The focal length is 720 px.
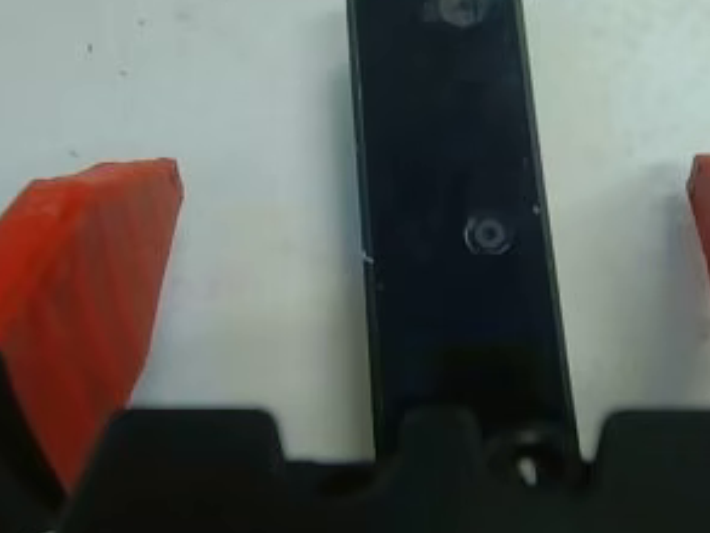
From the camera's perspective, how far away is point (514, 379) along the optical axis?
9.8cm

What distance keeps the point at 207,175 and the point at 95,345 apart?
0.043 m

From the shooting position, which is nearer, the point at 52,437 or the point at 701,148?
the point at 52,437

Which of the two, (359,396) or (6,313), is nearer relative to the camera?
(6,313)

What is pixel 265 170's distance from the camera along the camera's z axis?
126 millimetres

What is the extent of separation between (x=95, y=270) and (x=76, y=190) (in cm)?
1.1

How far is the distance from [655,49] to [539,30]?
0.020 m

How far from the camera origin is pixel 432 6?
0.357 ft

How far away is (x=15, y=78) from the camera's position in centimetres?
13.8

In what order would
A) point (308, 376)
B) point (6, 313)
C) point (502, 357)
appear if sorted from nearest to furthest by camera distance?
1. point (6, 313)
2. point (502, 357)
3. point (308, 376)

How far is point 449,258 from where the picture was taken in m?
0.102

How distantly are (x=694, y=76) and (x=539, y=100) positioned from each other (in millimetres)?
26

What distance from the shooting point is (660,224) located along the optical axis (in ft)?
0.368

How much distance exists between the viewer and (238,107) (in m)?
0.129

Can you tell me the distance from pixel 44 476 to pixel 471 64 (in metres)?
0.077

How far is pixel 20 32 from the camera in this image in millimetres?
140

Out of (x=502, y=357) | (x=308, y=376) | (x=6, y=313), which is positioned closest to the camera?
(x=6, y=313)

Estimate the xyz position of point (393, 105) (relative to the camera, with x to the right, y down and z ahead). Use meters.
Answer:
(0.006, -0.024, 0.108)

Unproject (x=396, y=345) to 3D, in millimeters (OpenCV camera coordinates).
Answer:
(6, 11, 102)

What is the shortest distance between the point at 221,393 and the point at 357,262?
0.100 ft

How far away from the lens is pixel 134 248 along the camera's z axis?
0.344 feet

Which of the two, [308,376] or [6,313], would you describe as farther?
[308,376]

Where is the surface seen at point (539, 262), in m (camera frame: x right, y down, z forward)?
(0.026, -0.001, 0.099)
